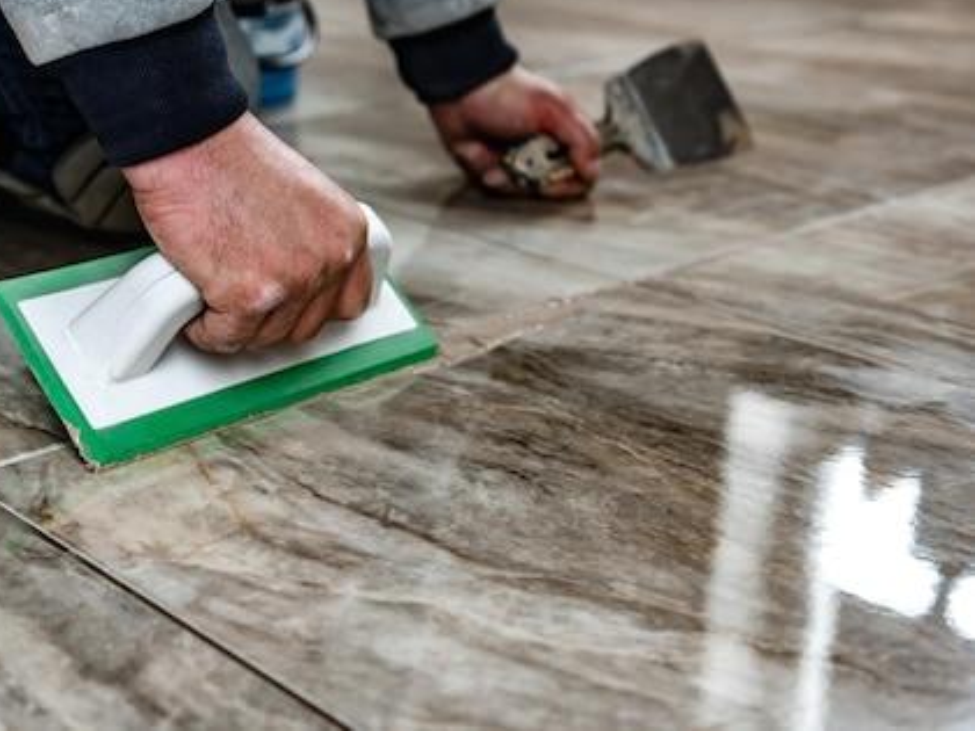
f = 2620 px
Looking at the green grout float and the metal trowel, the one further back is the metal trowel.
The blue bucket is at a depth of 2.12 m.
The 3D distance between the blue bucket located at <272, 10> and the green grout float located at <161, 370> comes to 0.74 m.
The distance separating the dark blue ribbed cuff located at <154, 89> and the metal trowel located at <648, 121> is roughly 0.64 m.
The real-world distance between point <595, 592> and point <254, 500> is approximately 0.19 m.
